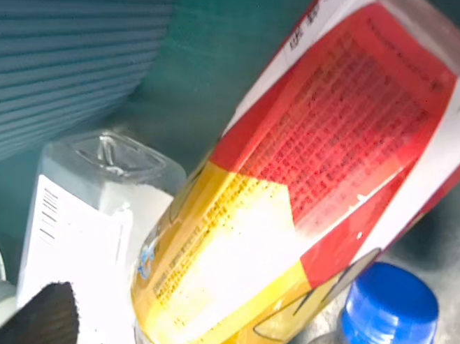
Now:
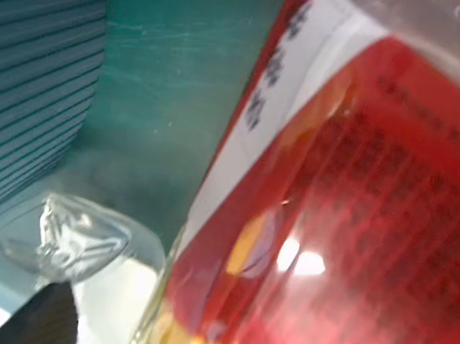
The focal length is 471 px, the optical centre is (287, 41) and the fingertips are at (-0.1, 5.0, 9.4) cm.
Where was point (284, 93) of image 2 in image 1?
[315, 29]
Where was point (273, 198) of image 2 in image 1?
[297, 86]
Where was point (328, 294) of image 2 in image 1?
[319, 143]
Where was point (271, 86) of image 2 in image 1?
[309, 25]
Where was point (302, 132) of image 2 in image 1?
[321, 49]
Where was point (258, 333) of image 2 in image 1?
[272, 168]
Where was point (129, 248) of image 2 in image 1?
[160, 172]
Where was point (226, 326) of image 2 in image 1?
[253, 164]
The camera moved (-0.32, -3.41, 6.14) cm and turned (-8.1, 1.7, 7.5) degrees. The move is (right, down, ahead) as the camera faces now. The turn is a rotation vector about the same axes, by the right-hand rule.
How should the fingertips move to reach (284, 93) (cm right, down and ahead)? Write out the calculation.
Same point in image 1: (315, 29)
Lens distortion: small
Corrected for the turn = (315, 29) rotated by (8.1, -1.7, -7.5) degrees = (295, -41)
Disparity in y = -41 - 93 = -134 px
Pixels from centre = -41 - 41 = -82 px
Depth = (focal length * move down - pixels from centre * move ahead) / disparity = (471 * (-3.41) - (-82) * 6.14) / (-134) = (-1606.11 - (-503.48)) / (-134) = -1102.63 / (-134) = 8.2 cm
Right of the camera = (x - centre x) * depth / focal length = (284 - 287) * 8.2 / 471 = -0.1 cm
Down from the camera = (y - centre y) * depth / focal length = (93 - 41) * 8.2 / 471 = 0.9 cm
Offset = (right, down, depth) - fingertips = (-0.1, 0.9, 8.2) - (-0.1, 5.0, 9.4) = (0.0, -4.1, -1.2) cm
Between the fingers? no
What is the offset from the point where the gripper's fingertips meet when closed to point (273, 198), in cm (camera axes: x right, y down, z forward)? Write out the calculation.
Same point in image 1: (297, 86)
Lens distortion: small
Corrected for the turn = (297, 86) rotated by (8.1, -1.7, -7.5) degrees = (284, 19)
Disparity in y = 19 - 198 = -179 px
Pixels from centre = 19 - 41 = -22 px
Depth = (focal length * move down - pixels from centre * move ahead) / disparity = (471 * (-3.41) - (-22) * 6.14) / (-179) = (-1606.11 - (-135.08)) / (-179) = -1471.03 / (-179) = 8.2 cm
Right of the camera ~ -0.2 cm
Down from the camera ~ 2.6 cm
Offset = (right, down, depth) - fingertips = (-0.2, 2.6, 8.2) - (-0.1, 5.0, 9.4) = (-0.1, -2.4, -1.2) cm
Between the fingers? no
